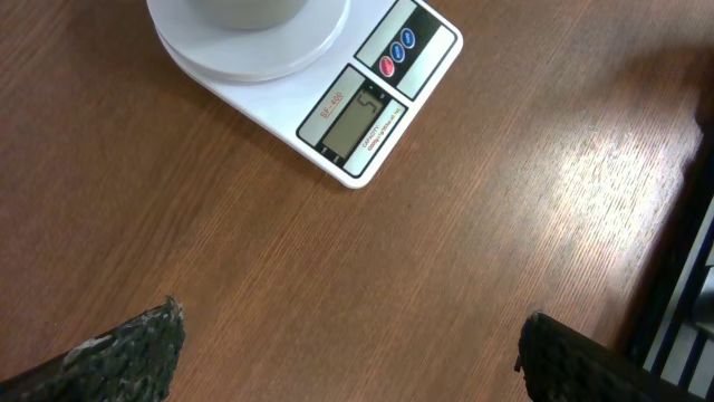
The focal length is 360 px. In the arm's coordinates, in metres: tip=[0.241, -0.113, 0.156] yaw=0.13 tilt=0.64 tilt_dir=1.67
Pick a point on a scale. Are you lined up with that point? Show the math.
Scale: at (330, 76)
Where the gripper would land if lowered straight down: (349, 289)
Error right in the image ≈ -0.016 m
Error up in the image ≈ 0.152 m
Image right, in the arm's axes = (cos(yaw), sin(yaw)) = (cos(0.13), sin(0.13)) = (0.992, 0.130)
Image up, in the arm's axes = (-sin(yaw), cos(yaw)) = (-0.130, 0.992)
Move = error right * image right + error up * image up = -0.016 * (0.992, 0.130) + 0.152 * (-0.130, 0.992) = (-0.036, 0.149) m
Target = tip + move = (0.241, -0.113) + (-0.036, 0.149) = (0.205, 0.036) m
Distance to move = sqrt((-0.036)^2 + 0.149^2) = 0.153 m
Lined up (within 0.02 m)? 0.153 >= 0.02, so no
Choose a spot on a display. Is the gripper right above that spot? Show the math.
Display: at (363, 111)
Where the gripper would land if lowered straight down: (349, 289)
Error right in the image ≈ 0.008 m
Error up in the image ≈ 0.128 m
Image right, in the arm's axes = (cos(yaw), sin(yaw)) = (cos(0.13), sin(0.13)) = (0.992, 0.130)
Image up, in the arm's axes = (-sin(yaw), cos(yaw)) = (-0.130, 0.992)
Move = error right * image right + error up * image up = 0.008 * (0.992, 0.130) + 0.128 * (-0.130, 0.992) = (-0.009, 0.128) m
Target = tip + move = (0.241, -0.113) + (-0.009, 0.128) = (0.232, 0.015) m
Distance to move = sqrt((-0.009)^2 + 0.128^2) = 0.128 m
Lined up (within 0.02 m)? 0.128 >= 0.02, so no
